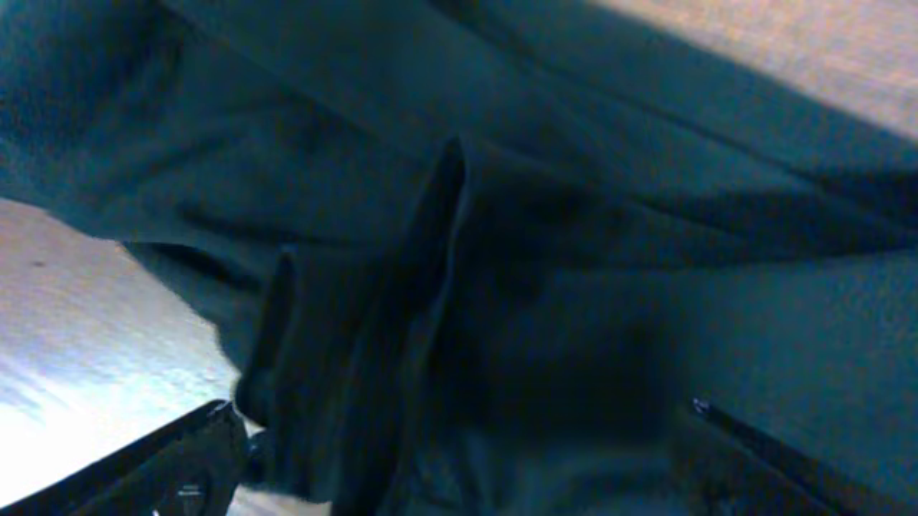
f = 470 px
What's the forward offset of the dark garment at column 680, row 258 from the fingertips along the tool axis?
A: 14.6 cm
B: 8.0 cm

B

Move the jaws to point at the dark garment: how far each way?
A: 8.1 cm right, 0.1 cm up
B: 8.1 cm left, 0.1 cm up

A

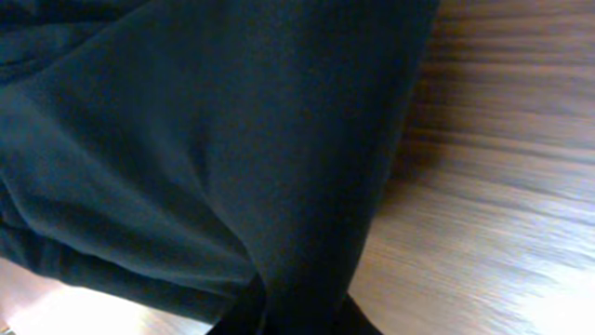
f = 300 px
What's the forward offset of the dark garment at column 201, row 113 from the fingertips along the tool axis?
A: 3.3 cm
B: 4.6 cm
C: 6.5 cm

B

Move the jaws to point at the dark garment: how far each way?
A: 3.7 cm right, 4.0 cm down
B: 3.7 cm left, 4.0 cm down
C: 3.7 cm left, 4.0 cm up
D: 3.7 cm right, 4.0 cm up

C

